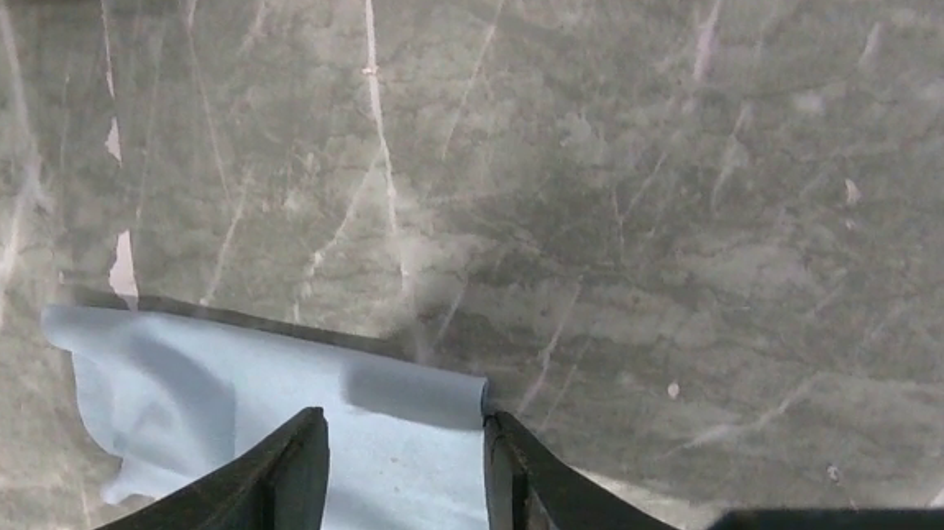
Which side would I find the light-blue soft cloth at pixel x=179, y=394 on relative to my fingers, left or right? left
Distance from the jaw tips to the light-blue soft cloth at pixel x=179, y=394 along the approach axis, in inches? Digits only. 0.9
